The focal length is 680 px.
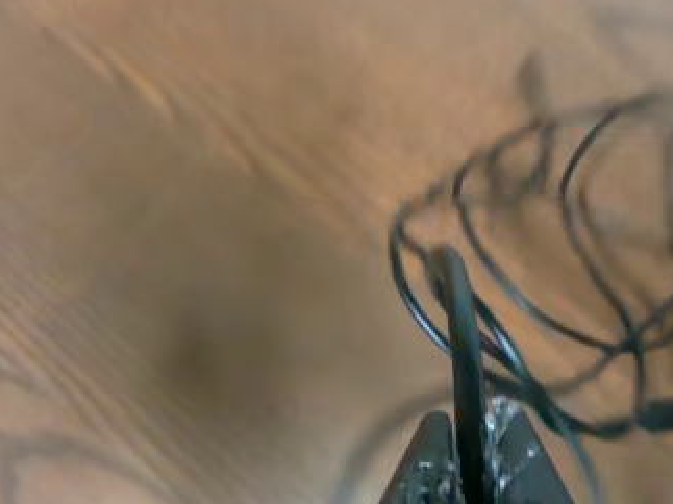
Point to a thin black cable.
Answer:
(461, 311)

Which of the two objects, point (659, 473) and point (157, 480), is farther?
point (157, 480)

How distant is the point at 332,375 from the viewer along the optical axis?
411mm

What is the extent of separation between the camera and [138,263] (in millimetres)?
456

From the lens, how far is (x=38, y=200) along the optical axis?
1.588 ft

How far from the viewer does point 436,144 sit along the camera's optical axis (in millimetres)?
456

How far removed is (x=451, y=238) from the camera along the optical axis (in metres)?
0.43

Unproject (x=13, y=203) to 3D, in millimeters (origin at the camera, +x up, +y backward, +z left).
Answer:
(33, -487, 208)

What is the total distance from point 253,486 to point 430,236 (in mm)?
180

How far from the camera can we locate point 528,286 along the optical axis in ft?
1.35

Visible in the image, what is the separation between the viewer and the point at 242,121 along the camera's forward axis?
0.48 m

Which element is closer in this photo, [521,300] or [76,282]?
[521,300]

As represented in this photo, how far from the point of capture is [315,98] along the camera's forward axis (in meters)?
0.48

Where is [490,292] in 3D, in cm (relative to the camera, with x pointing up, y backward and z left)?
(-2.5, -41.4, -9.7)

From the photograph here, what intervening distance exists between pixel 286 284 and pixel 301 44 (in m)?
0.18

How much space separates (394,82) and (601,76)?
14.8 centimetres

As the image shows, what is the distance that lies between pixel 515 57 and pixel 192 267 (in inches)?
10.46
